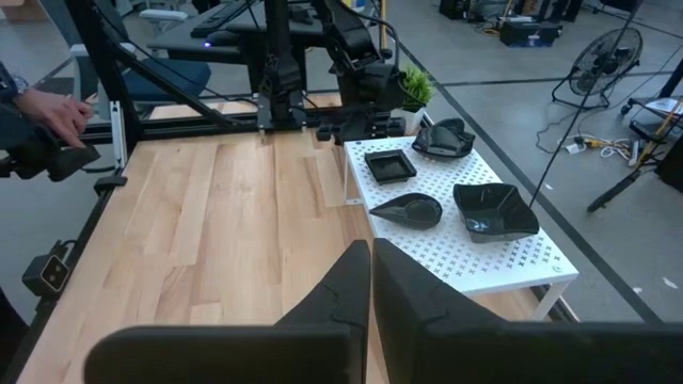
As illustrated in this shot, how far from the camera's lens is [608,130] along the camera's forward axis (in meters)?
2.65

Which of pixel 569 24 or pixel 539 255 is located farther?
pixel 569 24

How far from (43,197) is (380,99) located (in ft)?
2.29

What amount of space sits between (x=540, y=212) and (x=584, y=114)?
1481 millimetres

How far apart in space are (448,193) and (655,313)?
1.66 meters

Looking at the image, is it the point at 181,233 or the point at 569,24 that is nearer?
the point at 181,233

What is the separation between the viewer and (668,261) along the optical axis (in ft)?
5.57

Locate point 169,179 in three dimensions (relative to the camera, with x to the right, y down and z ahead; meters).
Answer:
(-0.362, -0.030, 0.733)

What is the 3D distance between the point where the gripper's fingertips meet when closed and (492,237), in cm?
34.8

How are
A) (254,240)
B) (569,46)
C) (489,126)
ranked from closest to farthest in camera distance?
(254,240)
(489,126)
(569,46)

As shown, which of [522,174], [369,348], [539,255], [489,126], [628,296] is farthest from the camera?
[489,126]

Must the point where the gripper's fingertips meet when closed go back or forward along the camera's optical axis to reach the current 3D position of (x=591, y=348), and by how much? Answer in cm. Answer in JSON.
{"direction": "back", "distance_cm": 7.3}

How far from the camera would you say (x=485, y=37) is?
4.28m

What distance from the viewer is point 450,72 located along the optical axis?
344.3cm

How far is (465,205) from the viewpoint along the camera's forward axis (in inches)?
17.35

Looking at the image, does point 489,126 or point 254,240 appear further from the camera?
point 489,126

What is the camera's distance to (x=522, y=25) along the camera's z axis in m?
3.84

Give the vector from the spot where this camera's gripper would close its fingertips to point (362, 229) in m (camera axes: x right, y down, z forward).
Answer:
(0.032, 0.047, 0.524)

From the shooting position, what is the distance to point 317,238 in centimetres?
61.5

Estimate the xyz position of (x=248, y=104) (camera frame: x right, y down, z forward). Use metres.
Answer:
(-0.261, -0.259, 0.992)

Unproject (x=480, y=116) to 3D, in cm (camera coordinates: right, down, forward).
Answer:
(114.7, -62.4, 278.2)

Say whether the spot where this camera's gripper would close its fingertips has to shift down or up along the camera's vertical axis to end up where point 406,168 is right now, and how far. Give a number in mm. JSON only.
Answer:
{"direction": "up", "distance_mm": 58}

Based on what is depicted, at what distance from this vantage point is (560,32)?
171.33 inches

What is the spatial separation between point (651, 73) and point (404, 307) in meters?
4.57

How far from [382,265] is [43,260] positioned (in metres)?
0.62

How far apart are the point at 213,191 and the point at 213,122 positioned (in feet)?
0.78

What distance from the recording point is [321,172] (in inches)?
29.92
